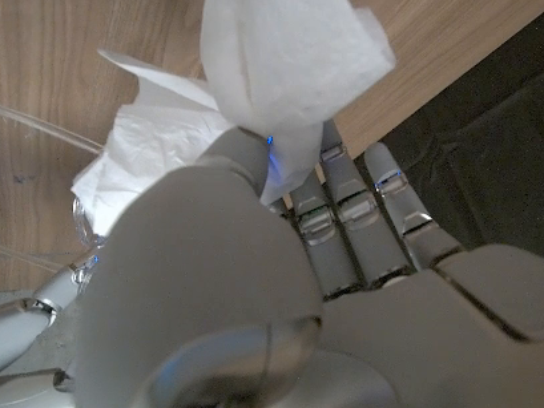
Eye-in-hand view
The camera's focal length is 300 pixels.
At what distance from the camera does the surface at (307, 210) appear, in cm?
12.9cm
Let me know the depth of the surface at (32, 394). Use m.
0.222m
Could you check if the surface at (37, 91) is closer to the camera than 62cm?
yes
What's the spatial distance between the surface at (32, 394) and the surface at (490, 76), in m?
0.583m
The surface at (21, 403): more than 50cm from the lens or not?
no
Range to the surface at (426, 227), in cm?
11.5cm
